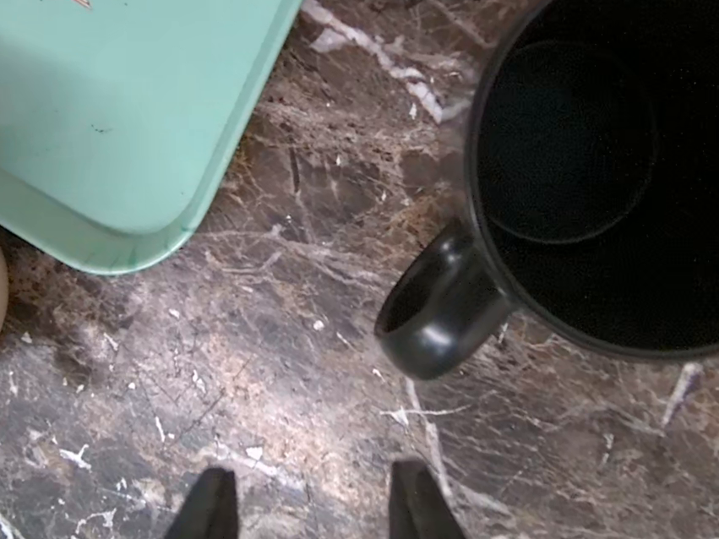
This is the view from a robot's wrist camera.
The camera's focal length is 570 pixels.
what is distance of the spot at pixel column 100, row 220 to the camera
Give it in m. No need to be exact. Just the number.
0.23
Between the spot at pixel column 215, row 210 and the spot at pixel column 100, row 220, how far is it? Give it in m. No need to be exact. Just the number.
0.05
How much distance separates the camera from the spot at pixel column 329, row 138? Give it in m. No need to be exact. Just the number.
0.22
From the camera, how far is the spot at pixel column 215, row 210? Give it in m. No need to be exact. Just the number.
0.23
